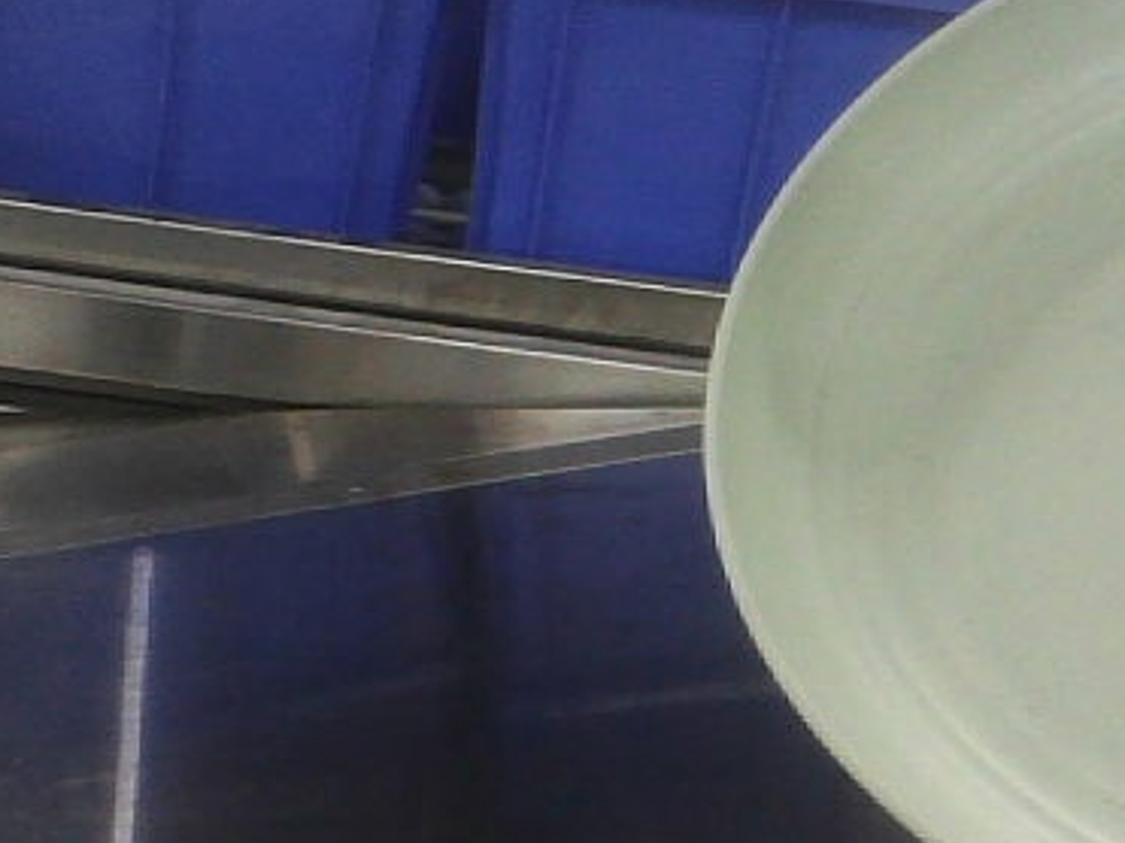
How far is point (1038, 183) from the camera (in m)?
0.312
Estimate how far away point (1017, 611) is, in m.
0.266
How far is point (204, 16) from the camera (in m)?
0.752
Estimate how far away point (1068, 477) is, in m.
0.275
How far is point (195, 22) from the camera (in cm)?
75.1
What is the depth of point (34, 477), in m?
0.696
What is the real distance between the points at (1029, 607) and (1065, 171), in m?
0.104
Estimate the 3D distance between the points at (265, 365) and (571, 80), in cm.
20.1
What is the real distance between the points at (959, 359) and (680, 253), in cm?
45.8
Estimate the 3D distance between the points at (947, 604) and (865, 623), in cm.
1.5
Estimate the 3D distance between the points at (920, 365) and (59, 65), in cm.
58.4
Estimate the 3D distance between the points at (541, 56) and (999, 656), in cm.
52.3
